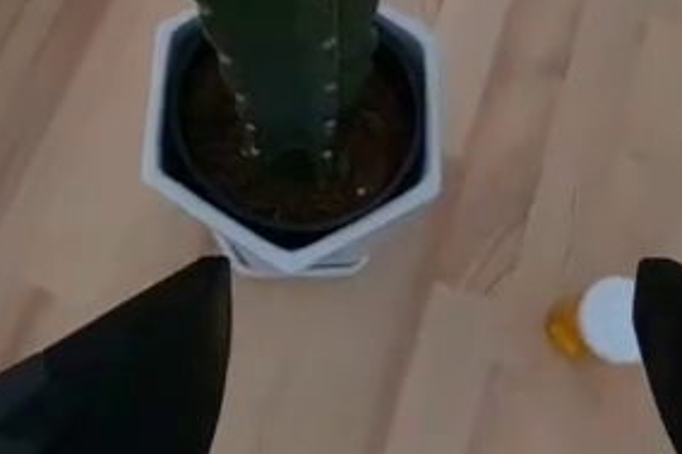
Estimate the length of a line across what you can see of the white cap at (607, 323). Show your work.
Real size ≈ 4.3 cm
Edge pixels: (603, 280), (612, 361)
Apparent size = √((612 - 603)² + (361 - 280)²) = 81 px
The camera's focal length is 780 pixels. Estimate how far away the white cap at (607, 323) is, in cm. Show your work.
Distance = focal length · real size / apparent size = 780 · 4.3 / 81 = 41.4 cm
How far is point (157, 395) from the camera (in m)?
0.08
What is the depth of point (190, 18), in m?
0.35
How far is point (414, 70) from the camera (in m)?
0.36
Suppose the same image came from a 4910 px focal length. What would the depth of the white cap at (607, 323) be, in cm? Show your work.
Distance = focal length · real size / apparent size = 4910 · 4.3 / 81 = 260.7 cm
